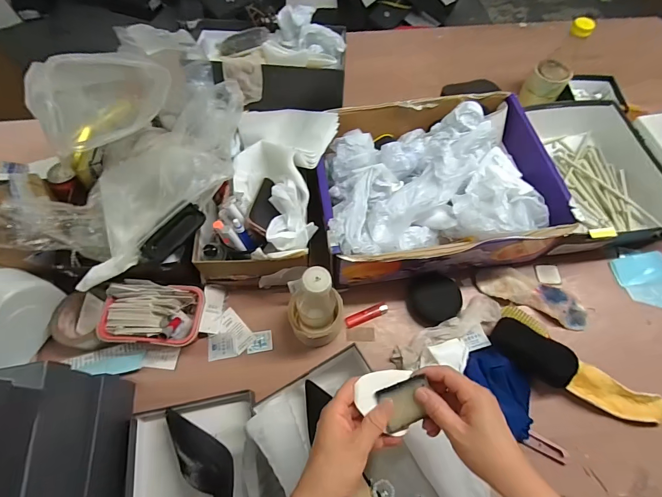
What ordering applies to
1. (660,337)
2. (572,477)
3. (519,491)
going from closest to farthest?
(519,491) → (572,477) → (660,337)

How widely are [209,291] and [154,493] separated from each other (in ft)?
1.01

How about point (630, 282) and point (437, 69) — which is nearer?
point (630, 282)

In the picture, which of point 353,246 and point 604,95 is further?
point 604,95

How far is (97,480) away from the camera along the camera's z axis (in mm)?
466

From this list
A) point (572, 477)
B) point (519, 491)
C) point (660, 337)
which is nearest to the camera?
point (519, 491)

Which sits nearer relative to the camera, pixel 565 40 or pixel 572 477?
pixel 572 477

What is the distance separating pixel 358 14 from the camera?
2.01 meters

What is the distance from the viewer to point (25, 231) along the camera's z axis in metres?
0.53

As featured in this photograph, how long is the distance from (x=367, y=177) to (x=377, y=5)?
1.96 meters

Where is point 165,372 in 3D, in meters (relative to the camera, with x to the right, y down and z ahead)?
(-0.280, 0.209, 0.590)

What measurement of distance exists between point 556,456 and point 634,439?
136mm

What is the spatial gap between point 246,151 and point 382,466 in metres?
0.61

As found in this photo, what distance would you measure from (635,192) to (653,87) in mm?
257

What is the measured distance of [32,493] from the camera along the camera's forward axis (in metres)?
0.38

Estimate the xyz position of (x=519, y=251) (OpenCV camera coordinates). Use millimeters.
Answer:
(334, 5, 622)

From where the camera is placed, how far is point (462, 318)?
0.62 meters

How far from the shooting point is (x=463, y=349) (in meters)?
0.58

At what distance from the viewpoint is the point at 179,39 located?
1.902 ft

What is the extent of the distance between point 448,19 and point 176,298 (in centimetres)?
225.7

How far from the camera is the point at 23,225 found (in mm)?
530

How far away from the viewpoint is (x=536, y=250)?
65.0 cm

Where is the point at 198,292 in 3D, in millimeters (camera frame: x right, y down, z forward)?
(-226, 76, 596)
